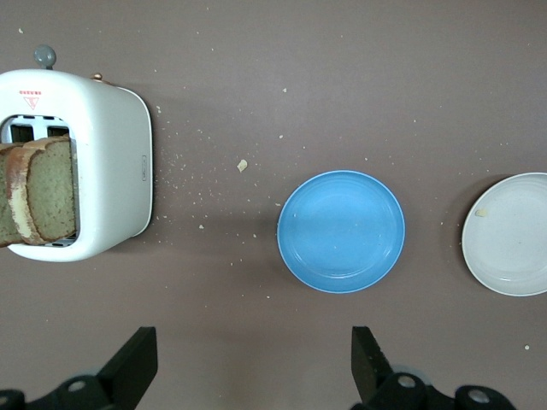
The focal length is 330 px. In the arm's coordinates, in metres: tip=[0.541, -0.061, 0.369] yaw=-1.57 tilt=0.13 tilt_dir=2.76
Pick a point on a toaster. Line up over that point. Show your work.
Toaster: pixel (44, 102)
Going straight down, the gripper lands at: (280, 198)
Gap right in the image ≈ -0.251 m
Gap up in the image ≈ 0.139 m
Image right, in the arm's axes = (cos(yaw), sin(yaw)) = (cos(-1.57), sin(-1.57)) = (0.001, -1.000)
Image up, in the arm's axes = (-sin(yaw), cos(yaw)) = (1.000, 0.001)
Move = gap right × image right + gap up × image up = -0.251 × (0.001, -1.000) + 0.139 × (1.000, 0.001) = (0.139, 0.251) m
New position = tip + move = (0.541, -0.061) + (0.139, 0.251) = (0.680, 0.190) m
Distance to move = √(0.139² + 0.251²) = 0.287 m
Lined up to begin with (within 0.02 m)? 0.287 ≥ 0.02, so no
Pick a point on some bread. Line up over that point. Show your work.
Bread: pixel (38, 170)
Going straight down, the gripper lands at: (280, 198)
Gap right in the image ≈ -0.229 m
Gap up in the image ≈ 0.070 m
Image right, in the arm's axes = (cos(yaw), sin(yaw)) = (cos(-1.57), sin(-1.57)) = (0.001, -1.000)
Image up, in the arm's axes = (-sin(yaw), cos(yaw)) = (1.000, 0.001)
Move = gap right × image right + gap up × image up = -0.229 × (0.001, -1.000) + 0.070 × (1.000, 0.001) = (0.070, 0.229) m
New position = tip + move = (0.541, -0.061) + (0.070, 0.229) = (0.611, 0.168) m
Distance to move = √(0.070² + 0.229²) = 0.239 m
Lined up to begin with (within 0.02 m)? 0.239 ≥ 0.02, so no
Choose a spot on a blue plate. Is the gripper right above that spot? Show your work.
Blue plate: pixel (340, 226)
Going straight down, the gripper lands at: (280, 198)
Gap right in the image ≈ 0.095 m
Gap up in the image ≈ -0.046 m
Image right, in the arm's axes = (cos(yaw), sin(yaw)) = (cos(-1.57), sin(-1.57)) = (0.001, -1.000)
Image up, in the arm's axes = (-sin(yaw), cos(yaw)) = (1.000, 0.001)
Move = gap right × image right + gap up × image up = 0.095 × (0.001, -1.000) + (-0.046) × (1.000, 0.001) = (-0.046, -0.095) m
New position = tip + move = (0.541, -0.061) + (-0.046, -0.095) = (0.495, -0.156) m
Distance to move = √((-0.046)² + (-0.095)²) = 0.106 m
Lined up (within 0.02 m)? 0.106 ≥ 0.02, so no
